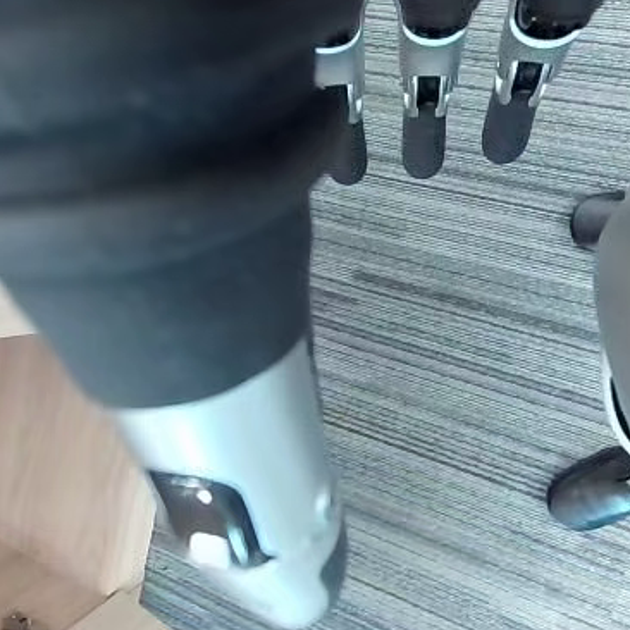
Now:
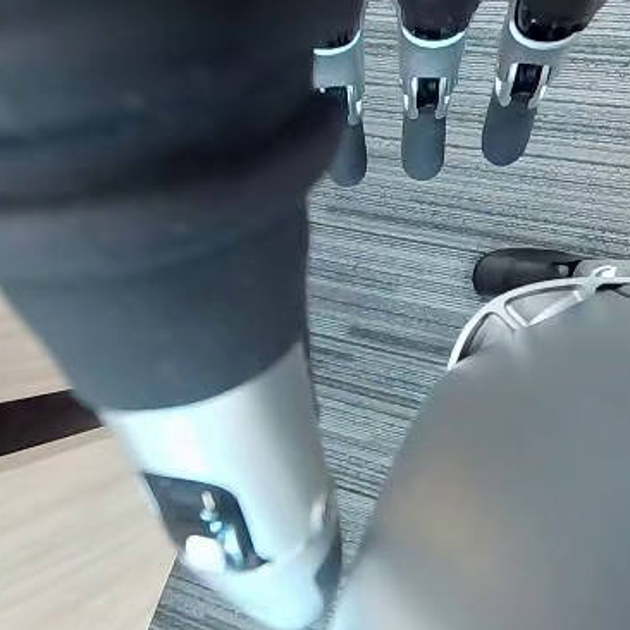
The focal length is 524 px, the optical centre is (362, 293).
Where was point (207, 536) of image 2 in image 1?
on the gripper
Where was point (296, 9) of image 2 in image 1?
on the gripper
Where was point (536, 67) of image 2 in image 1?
on the gripper
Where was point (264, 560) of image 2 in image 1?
on the gripper
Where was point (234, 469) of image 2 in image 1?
on the gripper
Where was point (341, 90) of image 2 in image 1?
on the gripper
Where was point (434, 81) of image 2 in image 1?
on the gripper
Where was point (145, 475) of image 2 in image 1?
on the gripper
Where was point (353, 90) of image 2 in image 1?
on the gripper
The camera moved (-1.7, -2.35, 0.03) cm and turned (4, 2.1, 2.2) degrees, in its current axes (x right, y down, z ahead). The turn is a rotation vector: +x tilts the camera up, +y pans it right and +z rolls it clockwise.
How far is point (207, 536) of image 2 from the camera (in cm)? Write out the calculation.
Same point in image 1: it moves with the camera, so can't triangulate
Depth ≈ 6.7 cm
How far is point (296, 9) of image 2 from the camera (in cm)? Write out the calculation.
Same point in image 1: it moves with the camera, so can't triangulate
Depth ≈ 4.8 cm
